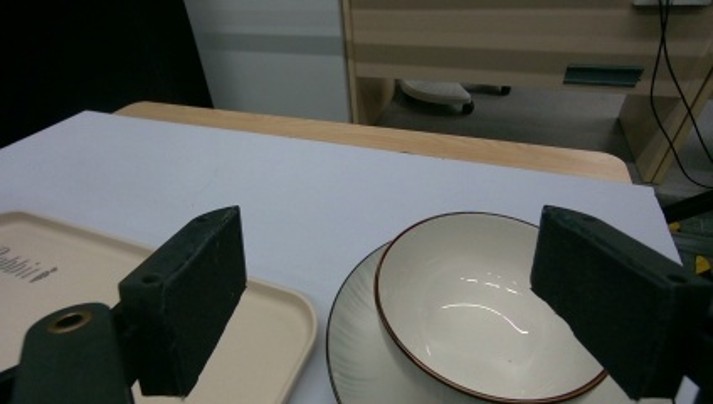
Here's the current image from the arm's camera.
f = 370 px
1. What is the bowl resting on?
A plate
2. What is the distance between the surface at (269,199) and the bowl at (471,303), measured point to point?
Estimated: 21.8 cm.
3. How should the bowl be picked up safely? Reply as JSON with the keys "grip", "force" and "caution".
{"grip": "pinch the wall at the rim, with one finger inside and one outside", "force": "gentle but firm", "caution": "it looks glossy and breakable, so lift it straight up and avoid knocking what is around it"}
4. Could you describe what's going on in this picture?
Two dark gripper fingers reach over a table with a white surface and a light wooden edge. A white bowl with a brown rim sits on a plate at the right, and a beige tray with dark lettering lies at the left. Behind the table are wooden furniture, a grey floor and some black cables.
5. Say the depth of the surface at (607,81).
Roughly 112.1 cm.
